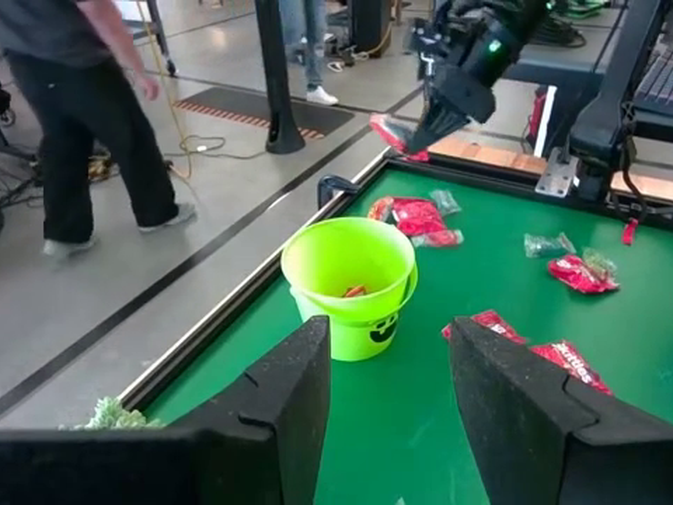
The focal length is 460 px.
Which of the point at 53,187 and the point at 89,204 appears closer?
the point at 53,187

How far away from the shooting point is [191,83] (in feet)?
13.632

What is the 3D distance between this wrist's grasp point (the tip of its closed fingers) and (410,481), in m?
0.366

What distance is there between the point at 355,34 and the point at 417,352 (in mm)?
4482

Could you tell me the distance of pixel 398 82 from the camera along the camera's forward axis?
3.939 m

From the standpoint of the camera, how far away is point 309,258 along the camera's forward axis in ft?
1.814

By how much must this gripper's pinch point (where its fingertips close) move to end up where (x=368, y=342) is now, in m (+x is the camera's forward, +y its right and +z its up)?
(0.400, 0.022, -0.081)

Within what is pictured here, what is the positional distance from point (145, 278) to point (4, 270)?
0.705m

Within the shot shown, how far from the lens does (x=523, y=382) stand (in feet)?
0.235

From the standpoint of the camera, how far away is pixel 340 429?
46.3 cm

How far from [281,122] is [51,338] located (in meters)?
1.765

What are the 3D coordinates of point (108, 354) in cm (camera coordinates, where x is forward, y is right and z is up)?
(169.1, -83.9, -37.6)

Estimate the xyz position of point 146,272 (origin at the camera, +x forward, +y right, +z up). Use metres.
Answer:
(2.065, -0.851, -0.092)

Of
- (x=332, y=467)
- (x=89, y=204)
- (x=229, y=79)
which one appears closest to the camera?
(x=332, y=467)

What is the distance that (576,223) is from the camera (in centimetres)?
71.7

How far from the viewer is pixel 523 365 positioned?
7.8cm

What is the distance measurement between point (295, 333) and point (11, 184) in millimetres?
3291

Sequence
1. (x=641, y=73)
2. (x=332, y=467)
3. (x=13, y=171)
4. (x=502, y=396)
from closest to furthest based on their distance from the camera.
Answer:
(x=502, y=396)
(x=332, y=467)
(x=641, y=73)
(x=13, y=171)

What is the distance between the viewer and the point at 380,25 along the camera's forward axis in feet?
14.261

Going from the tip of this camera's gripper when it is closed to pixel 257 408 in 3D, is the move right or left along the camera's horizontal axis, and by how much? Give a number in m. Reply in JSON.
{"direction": "left", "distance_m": 0.025}

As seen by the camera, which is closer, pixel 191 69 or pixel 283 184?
pixel 283 184

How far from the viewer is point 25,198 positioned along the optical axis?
2.657 metres

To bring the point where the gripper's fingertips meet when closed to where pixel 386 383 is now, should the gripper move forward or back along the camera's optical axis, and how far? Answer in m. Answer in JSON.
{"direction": "forward", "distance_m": 0.394}

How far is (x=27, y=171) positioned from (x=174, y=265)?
4.939 ft

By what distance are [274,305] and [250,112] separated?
3.170 meters

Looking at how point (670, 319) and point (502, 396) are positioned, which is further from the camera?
point (670, 319)

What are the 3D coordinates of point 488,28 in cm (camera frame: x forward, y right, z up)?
(44.4, 15.1, 22.1)
